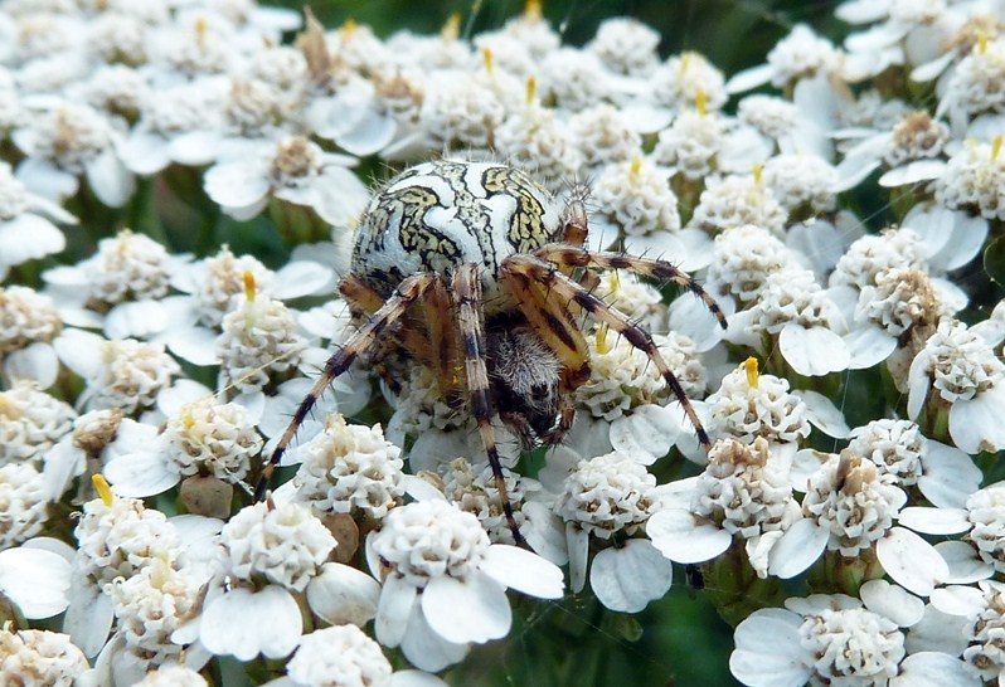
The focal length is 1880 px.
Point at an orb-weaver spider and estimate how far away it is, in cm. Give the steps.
Pixel: (486, 300)
Edge pixels: (354, 262), (724, 326)
Size in pixels = √((724 − 354)² + (326 − 262)²) = 375 px
Actual size ≈ 1.4 cm
Depth = focal length × actual size / size in pixels = 1880 × 1.4 / 375 = 7.0 cm
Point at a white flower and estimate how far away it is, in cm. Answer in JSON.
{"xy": [447, 581], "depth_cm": 5.9}
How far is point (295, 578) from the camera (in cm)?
5.9
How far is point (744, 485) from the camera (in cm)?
6.1
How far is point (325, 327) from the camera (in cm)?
7.2
